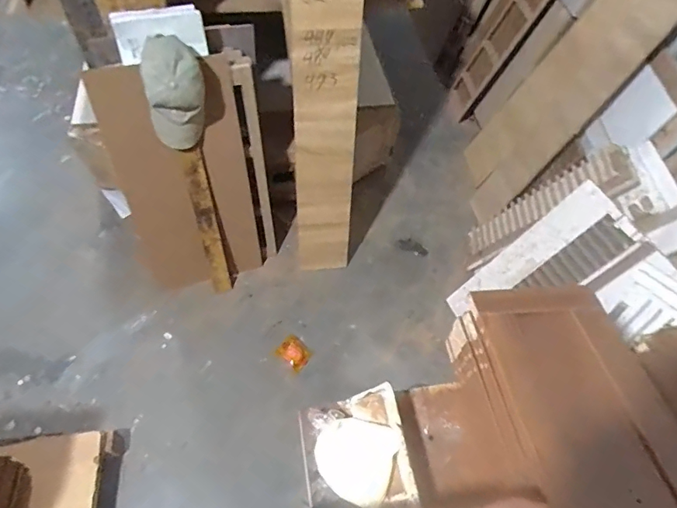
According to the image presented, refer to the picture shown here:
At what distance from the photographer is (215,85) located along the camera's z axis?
122.4 cm

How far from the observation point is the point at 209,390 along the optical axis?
1495mm

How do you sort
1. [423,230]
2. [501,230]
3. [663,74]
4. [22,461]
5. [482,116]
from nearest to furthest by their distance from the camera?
1. [22,461]
2. [663,74]
3. [501,230]
4. [423,230]
5. [482,116]

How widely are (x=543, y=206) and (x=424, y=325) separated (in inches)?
24.70

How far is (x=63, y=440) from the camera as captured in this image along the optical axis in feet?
4.07

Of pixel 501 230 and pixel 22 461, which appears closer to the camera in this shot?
pixel 22 461

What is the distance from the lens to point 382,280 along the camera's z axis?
169.0cm

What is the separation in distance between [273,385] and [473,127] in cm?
154.6

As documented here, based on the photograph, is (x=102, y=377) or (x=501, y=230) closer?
(x=102, y=377)

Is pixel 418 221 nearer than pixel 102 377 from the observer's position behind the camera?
No

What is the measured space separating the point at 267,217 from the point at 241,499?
0.94m

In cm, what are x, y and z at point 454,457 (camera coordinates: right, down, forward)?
(17.0, 29.8, 66.8)

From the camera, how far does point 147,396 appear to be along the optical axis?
58.22 inches

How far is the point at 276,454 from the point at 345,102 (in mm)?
1090

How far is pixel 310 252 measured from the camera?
64.98 inches

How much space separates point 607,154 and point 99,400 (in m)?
1.82

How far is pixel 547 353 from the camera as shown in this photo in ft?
1.88

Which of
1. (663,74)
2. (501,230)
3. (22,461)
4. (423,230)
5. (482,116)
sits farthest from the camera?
(482,116)

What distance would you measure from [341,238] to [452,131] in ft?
3.17

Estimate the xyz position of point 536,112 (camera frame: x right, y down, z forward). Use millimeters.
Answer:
(754, -541, 1739)

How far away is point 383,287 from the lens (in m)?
1.69

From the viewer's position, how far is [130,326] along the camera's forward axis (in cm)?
162.3

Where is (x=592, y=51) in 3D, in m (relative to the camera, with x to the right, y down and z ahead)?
(0.841, -0.669, 1.506)
